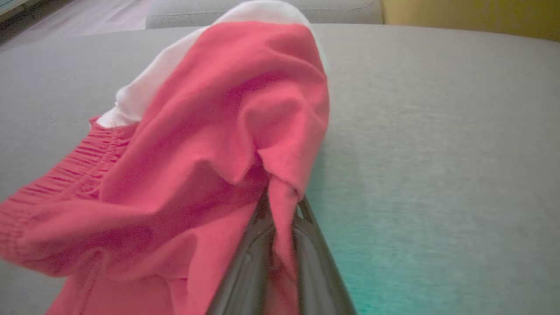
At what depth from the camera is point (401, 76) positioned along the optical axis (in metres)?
0.20

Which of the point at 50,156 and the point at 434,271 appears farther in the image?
the point at 50,156

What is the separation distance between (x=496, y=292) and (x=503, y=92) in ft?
0.58

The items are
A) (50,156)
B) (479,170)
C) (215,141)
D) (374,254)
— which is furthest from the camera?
(50,156)

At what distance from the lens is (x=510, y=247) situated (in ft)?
0.37

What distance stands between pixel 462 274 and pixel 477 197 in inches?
1.96

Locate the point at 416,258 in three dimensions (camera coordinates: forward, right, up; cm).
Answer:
(11.3, 7.2, -4.4)

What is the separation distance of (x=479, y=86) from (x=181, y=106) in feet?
0.80

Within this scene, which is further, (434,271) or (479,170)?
(479,170)

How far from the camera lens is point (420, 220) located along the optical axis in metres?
0.12

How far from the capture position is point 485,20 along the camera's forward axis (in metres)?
0.33

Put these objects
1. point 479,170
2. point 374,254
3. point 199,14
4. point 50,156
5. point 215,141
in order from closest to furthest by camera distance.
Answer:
point 215,141, point 374,254, point 479,170, point 50,156, point 199,14

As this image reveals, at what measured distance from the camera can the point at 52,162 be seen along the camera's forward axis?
164mm

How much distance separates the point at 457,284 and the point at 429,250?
0.065ft

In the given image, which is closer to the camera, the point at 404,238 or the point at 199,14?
the point at 404,238

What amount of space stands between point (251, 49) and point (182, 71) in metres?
0.03

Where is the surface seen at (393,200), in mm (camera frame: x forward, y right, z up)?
(129, 68, -15)

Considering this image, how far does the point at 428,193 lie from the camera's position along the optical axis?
0.427ft

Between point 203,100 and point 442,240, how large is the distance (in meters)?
0.14

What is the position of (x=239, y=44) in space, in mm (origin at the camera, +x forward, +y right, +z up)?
(86, -16, 53)

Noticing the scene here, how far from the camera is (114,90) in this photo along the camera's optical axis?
0.687 feet

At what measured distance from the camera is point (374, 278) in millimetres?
109

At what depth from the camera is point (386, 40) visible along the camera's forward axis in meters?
0.24
